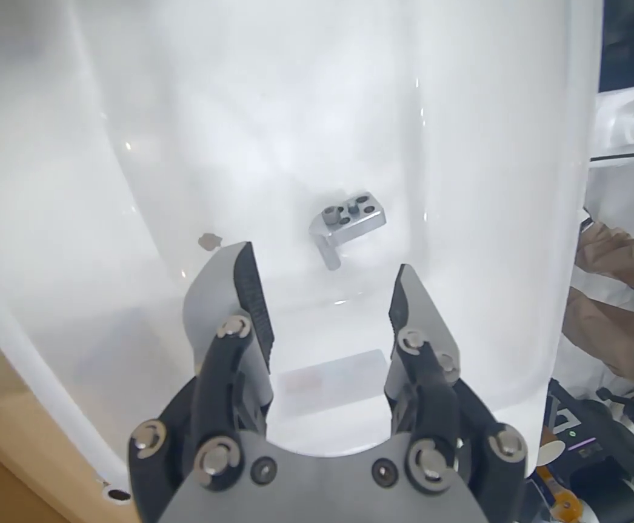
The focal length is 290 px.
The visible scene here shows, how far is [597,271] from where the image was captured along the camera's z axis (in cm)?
76.7

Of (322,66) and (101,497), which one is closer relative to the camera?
(322,66)

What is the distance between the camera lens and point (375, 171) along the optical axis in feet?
0.574

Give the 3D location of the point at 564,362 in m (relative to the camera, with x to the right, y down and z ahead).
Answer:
(0.973, 0.397, 1.100)

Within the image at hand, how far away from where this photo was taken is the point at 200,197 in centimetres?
16.5

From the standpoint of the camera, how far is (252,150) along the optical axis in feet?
0.526

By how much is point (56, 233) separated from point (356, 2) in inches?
8.02

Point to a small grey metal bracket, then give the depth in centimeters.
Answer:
(348, 225), 15.9 centimeters

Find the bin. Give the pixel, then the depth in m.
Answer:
(108, 148), 0.148 m

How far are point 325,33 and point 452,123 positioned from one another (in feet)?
0.283

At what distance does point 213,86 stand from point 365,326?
0.177 meters

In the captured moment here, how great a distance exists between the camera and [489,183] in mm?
188

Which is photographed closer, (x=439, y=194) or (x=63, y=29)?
(x=63, y=29)

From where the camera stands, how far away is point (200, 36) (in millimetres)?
137

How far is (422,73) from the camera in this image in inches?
6.24

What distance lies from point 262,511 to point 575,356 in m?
1.487

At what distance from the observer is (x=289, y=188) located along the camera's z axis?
171mm

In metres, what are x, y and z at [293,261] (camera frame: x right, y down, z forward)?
(-0.015, 0.000, 0.189)
